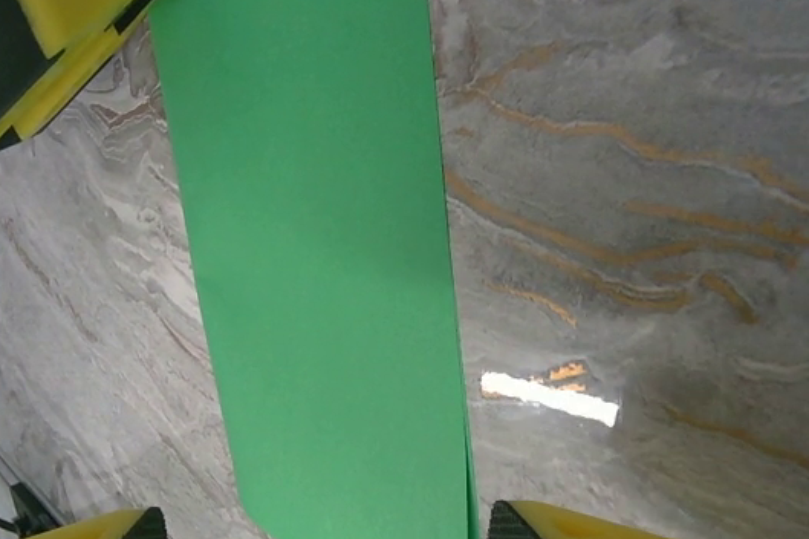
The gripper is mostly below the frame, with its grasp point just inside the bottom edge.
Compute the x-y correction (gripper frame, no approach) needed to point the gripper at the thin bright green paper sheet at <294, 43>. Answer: left 0.7cm, up 6.8cm
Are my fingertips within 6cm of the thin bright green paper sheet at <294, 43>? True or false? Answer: false
